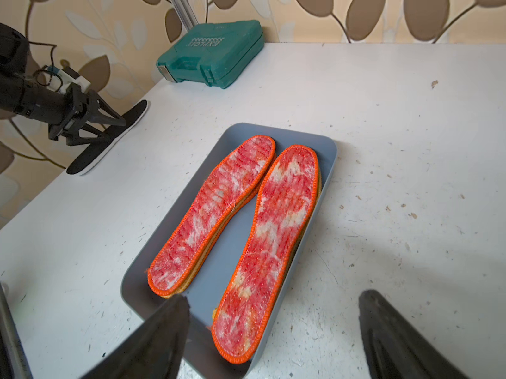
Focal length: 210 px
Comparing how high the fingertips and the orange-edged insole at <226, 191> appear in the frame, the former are lower.
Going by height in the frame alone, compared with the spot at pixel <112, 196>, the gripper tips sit lower.
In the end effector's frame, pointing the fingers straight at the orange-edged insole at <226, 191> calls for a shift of 64 mm to the left and 52 mm down.
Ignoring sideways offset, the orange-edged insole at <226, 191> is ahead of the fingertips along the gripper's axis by 201 mm.
